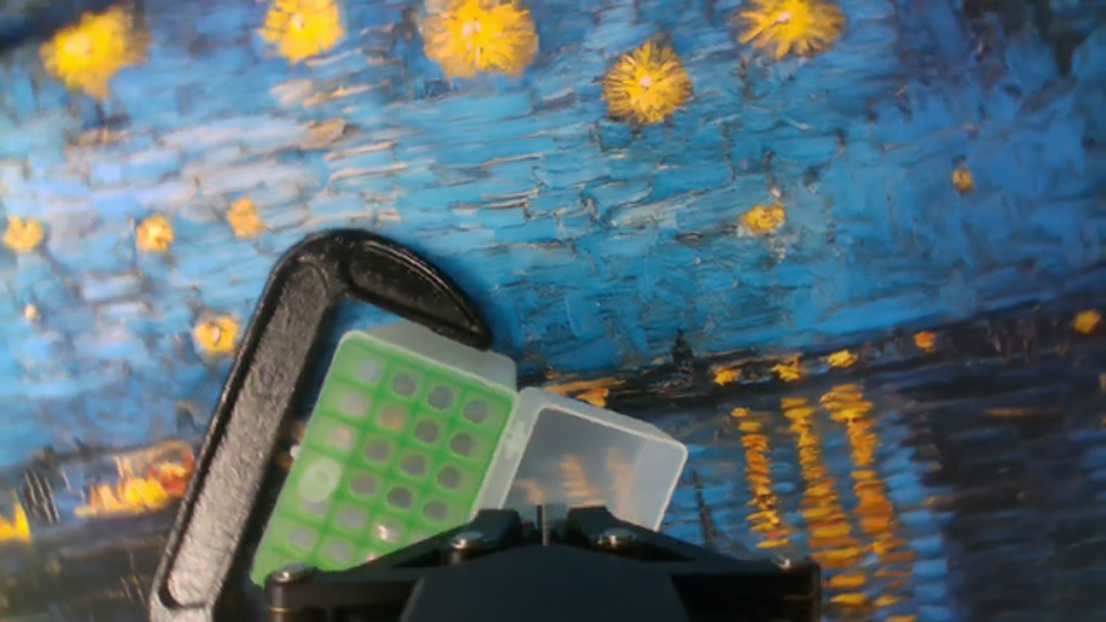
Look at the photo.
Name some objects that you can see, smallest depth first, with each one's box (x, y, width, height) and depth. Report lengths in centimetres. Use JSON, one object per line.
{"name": "green plastic pill box", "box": [251, 321, 266, 263], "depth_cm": 35.7}
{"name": "black metal clamp", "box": [149, 230, 342, 392], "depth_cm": 47.4}

